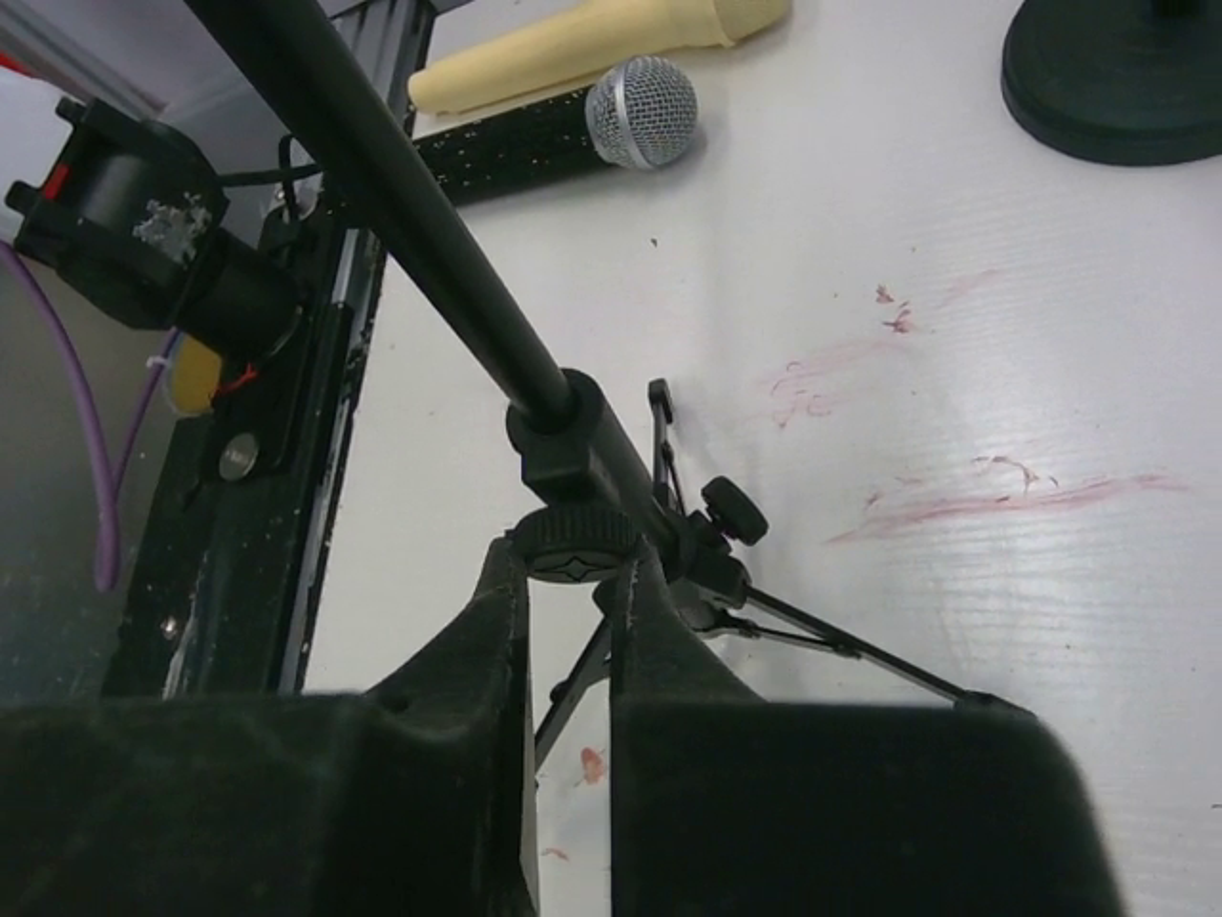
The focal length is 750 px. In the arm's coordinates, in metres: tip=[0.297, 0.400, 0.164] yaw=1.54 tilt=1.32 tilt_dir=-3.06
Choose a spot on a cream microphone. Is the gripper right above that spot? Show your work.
Cream microphone: pixel (592, 37)
Where the gripper would land: (585, 561)
Error right in the image: about -0.053 m
Error up in the image: about 0.330 m
Image right, in the arm's axes = (cos(yaw), sin(yaw)) = (cos(1.54), sin(1.54)) = (0.031, 1.000)
Image up, in the arm's axes = (-sin(yaw), cos(yaw)) = (-1.000, 0.031)
Move = error right * image right + error up * image up = -0.053 * (0.031, 1.000) + 0.330 * (-1.000, 0.031) = (-0.332, -0.043) m
Target = tip + move = (0.297, 0.400) + (-0.332, -0.043) = (-0.035, 0.357) m
Distance to move = sqrt((-0.332)^2 + (-0.043)^2) = 0.335 m
Lined up (within 0.02 m)? 0.335 >= 0.02, so no
